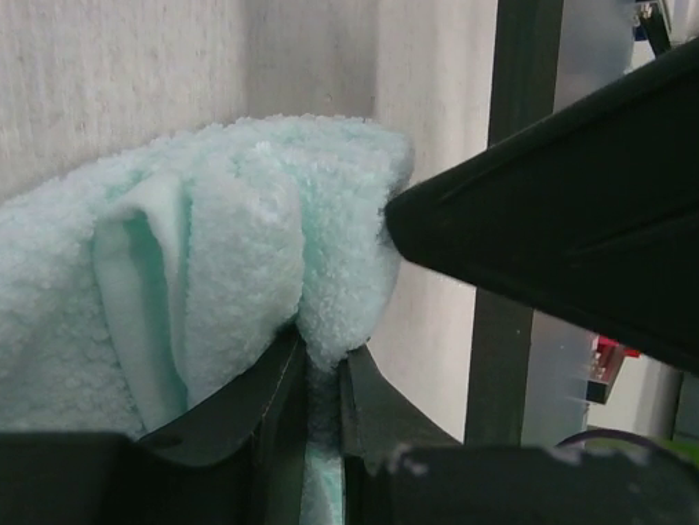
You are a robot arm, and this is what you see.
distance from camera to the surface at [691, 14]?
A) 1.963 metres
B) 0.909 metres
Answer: B
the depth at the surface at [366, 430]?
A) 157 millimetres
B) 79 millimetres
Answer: B
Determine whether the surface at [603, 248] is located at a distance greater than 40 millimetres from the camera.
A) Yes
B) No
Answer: A
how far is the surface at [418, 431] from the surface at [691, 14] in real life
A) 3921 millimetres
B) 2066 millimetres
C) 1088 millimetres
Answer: C
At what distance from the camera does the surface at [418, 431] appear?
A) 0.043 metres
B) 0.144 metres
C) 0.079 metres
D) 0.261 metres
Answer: C
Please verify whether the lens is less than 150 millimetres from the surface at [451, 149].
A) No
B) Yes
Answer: A
